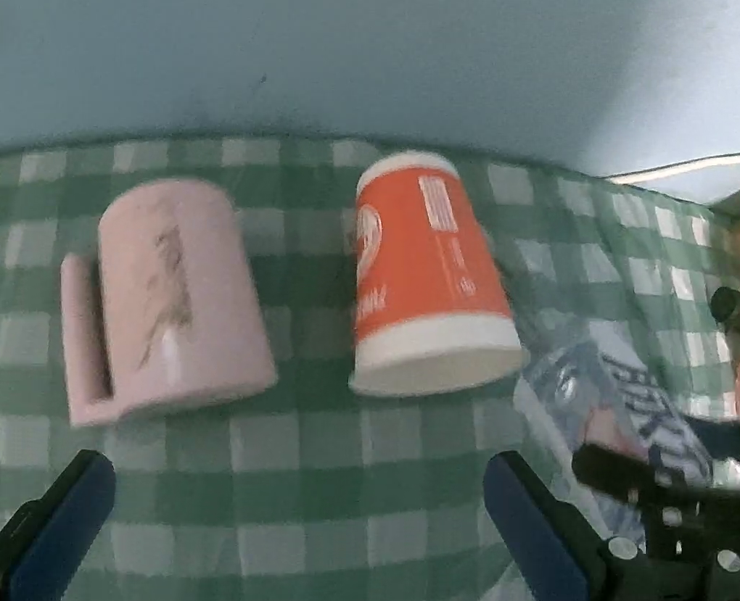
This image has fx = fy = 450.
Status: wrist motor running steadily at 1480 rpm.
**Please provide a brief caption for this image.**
Pink mug and orange paper cup on checked cloth

**Please give distance of the green checked cloth at 299,523 from the pink mug at 173,299.**
14 cm

**In this picture, how far from the camera is the orange paper cup at 426,277?**
19 cm

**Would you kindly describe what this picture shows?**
A pink mug and an orange and white paper cup stand upside down on a green and white checked cloth, with a printed clear plastic package to the right and dark gripper fingers at the lower edge.

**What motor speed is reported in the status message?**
1480 rpm

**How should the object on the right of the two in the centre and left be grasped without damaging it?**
It should be held gently around its sides, as thin paper may crush under a firm grip.

**Which object, the pink mug at 173,299 or the green checked cloth at 299,523, has more distance to the camera?**
the green checked cloth

**Estimate the camera's range to the spot at 498,558.**
24 cm

